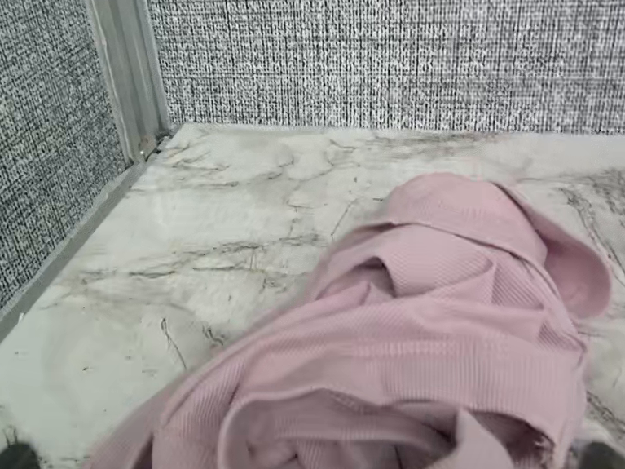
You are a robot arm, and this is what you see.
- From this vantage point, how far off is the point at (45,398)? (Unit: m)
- About 0.285 m
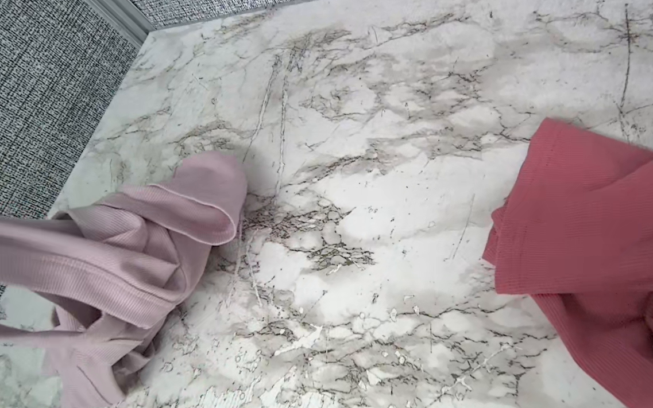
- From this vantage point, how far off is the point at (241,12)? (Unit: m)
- About 0.617 m
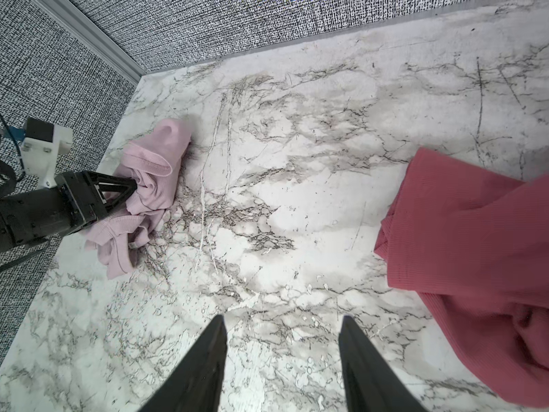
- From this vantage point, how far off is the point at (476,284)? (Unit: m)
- About 0.164 m
